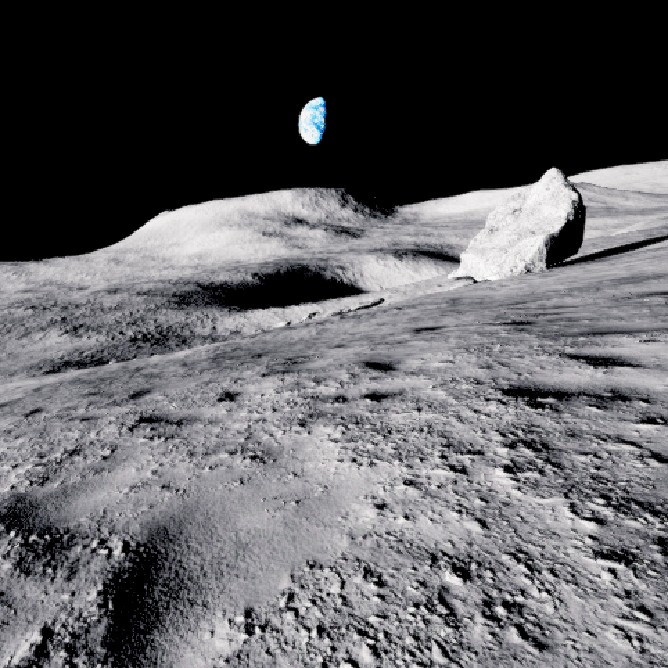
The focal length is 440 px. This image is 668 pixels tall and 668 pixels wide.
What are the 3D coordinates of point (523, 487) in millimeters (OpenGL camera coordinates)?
(963, -796, -2281)

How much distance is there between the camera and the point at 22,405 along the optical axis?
8400 millimetres

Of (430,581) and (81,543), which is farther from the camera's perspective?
(81,543)

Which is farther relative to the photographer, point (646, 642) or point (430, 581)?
point (430, 581)

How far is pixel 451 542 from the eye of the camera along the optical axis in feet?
6.27

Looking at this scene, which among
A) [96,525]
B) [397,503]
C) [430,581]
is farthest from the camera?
[96,525]

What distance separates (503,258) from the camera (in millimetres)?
25695

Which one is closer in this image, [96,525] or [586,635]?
[586,635]

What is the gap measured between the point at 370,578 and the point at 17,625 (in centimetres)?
156

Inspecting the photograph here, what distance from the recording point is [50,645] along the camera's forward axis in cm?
162

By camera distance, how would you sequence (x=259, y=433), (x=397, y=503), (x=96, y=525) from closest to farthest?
1. (x=397, y=503)
2. (x=96, y=525)
3. (x=259, y=433)

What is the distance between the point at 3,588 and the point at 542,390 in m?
3.80

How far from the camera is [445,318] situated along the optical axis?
11.5 m

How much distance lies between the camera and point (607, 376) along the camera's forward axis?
377 centimetres

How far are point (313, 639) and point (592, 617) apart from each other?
0.94m

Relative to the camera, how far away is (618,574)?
1626mm

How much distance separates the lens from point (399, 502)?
2301mm

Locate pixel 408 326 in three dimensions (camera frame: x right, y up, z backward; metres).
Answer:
(1.85, 0.13, -11.50)

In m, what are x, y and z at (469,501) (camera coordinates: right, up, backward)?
(0.67, -0.85, -2.22)

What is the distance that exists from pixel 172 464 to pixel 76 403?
5.02 meters

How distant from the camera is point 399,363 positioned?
544 centimetres

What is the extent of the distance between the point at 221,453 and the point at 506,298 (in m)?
12.2

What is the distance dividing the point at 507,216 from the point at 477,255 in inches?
158
